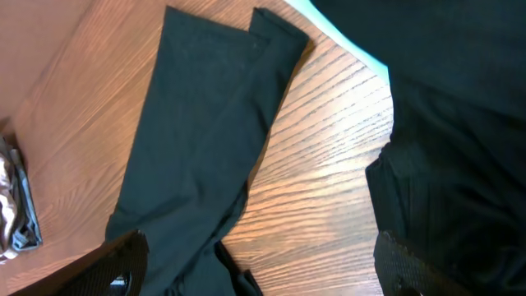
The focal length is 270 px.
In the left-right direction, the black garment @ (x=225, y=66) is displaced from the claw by 4 centimetres to the left.
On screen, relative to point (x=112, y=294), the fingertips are higher.
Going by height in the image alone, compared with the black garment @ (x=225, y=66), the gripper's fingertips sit lower.
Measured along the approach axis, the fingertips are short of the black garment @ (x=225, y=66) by 24 centimetres.
